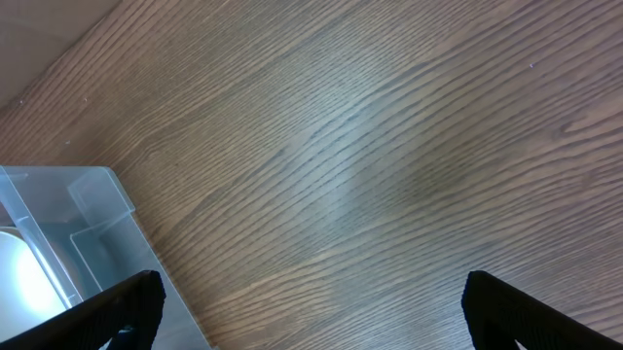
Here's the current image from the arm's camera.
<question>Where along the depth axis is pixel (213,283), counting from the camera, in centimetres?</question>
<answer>39.2 centimetres</answer>
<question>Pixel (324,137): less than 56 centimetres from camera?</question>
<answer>yes</answer>
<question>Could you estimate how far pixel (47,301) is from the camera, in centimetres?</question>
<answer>40.2 centimetres</answer>
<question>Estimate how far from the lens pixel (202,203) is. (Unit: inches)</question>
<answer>15.0 inches</answer>
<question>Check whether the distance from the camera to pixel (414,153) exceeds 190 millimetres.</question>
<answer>yes</answer>
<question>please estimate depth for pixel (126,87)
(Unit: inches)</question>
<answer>15.2 inches</answer>
